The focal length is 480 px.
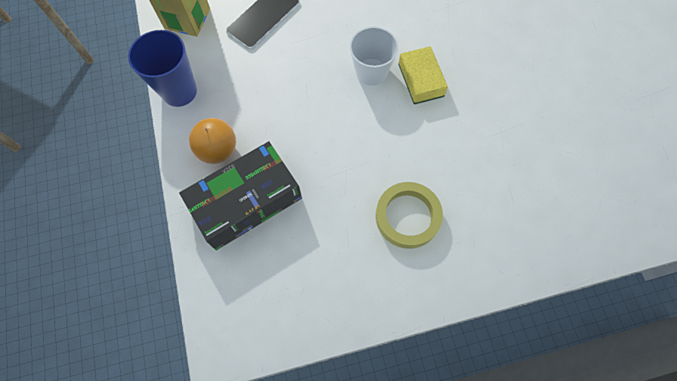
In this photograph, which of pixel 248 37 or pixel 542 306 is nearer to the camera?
pixel 248 37

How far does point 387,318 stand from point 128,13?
61.28 inches

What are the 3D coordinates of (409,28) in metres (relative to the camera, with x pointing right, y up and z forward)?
(0.138, 0.313, 0.928)

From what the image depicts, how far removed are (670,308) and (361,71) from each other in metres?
1.173

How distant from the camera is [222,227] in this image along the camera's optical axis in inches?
28.77

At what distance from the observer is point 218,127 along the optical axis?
782mm

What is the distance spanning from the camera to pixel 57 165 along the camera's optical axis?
154.0cm

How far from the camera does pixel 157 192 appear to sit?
1.505 meters

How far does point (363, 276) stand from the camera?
76.2 centimetres

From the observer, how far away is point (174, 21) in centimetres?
90.0

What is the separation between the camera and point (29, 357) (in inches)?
52.68

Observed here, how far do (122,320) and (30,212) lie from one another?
0.466 metres

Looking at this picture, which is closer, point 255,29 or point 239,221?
point 239,221

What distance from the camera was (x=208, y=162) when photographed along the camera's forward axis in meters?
0.801

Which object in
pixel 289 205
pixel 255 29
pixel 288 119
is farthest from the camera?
pixel 255 29

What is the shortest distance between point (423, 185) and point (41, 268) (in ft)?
4.014

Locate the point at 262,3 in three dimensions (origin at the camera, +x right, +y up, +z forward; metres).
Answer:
(-0.149, 0.366, 0.943)
